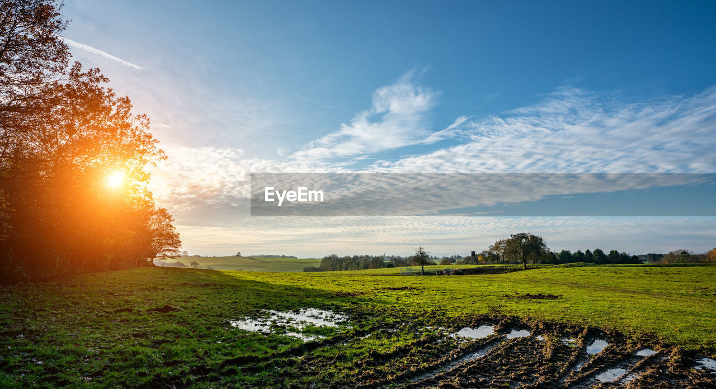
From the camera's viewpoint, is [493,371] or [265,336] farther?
[265,336]

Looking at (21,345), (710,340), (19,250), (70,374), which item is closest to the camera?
(70,374)

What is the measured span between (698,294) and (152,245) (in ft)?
312

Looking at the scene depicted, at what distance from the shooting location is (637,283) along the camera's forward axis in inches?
1567

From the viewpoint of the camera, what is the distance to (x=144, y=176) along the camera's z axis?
23.3m

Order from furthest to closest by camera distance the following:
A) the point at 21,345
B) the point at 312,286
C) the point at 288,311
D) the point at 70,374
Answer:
the point at 312,286 > the point at 288,311 > the point at 21,345 > the point at 70,374

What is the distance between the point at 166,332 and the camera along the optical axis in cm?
1449

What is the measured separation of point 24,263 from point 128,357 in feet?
88.8

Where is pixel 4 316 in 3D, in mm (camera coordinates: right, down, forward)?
(-16842, 5827, 14938)

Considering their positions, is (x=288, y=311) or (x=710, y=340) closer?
(x=710, y=340)

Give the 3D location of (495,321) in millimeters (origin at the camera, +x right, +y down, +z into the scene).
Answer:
(8218, 7616, 18750)

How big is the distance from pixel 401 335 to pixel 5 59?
77.5 ft

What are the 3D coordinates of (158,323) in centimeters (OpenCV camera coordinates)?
(-1013, 658, 1591)

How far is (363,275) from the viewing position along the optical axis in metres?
72.4

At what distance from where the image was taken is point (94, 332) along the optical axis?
537 inches

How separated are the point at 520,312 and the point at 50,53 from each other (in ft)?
105

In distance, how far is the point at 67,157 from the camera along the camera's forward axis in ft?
62.7

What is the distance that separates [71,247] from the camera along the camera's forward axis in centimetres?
3525

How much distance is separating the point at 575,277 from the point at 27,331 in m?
61.7

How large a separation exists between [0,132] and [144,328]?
12482 mm

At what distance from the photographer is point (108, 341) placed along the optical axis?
12.7 m

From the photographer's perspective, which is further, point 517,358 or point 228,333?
point 228,333

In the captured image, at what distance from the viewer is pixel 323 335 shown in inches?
605
